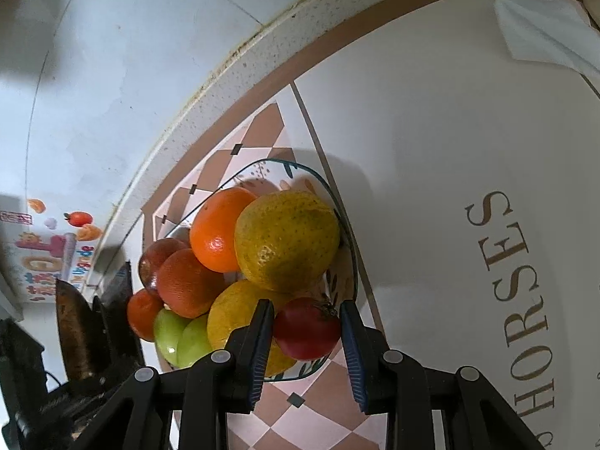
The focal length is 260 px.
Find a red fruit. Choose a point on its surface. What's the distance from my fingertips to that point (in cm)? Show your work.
Where the fingertips would meet: at (308, 312), depth ≈ 12.9 cm
Red fruit: at (306, 327), depth ≈ 11.1 cm
Ahead = object depth - fingertip depth = 11.1 - 12.9 = -1.8 cm
Right of the fingertips ≈ -0.1 cm
Down from the fingertips ≈ 0.2 cm
Distance = √(ahead² + right² + down²) = √((-1.8)² + (-0.1)² + 0.2²) = 1.8 cm
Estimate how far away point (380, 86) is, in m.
0.167
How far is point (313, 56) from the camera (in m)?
0.207
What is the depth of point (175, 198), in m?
0.319
